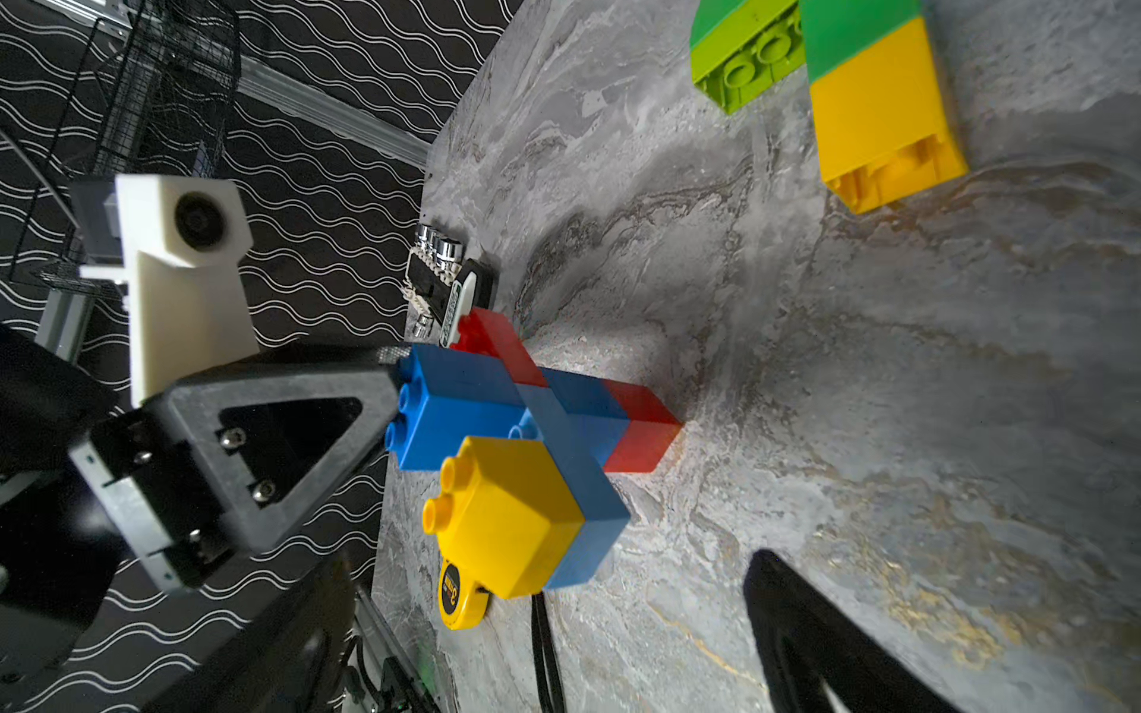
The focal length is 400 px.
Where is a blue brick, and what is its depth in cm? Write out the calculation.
Pixel: (461, 399)
Endpoints: (399, 403), (512, 426)
Size in the image = √((512 - 399)² + (426 - 403)²) = 115 px
Physical size ≈ 4.1 cm
Distance = focal length × physical size / size in the image = 400 × 4.1 / 115 = 14.3 cm
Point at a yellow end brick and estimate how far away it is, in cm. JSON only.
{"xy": [885, 137], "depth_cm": 12.5}
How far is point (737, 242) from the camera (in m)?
0.197
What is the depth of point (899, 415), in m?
0.137
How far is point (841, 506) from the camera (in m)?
0.146
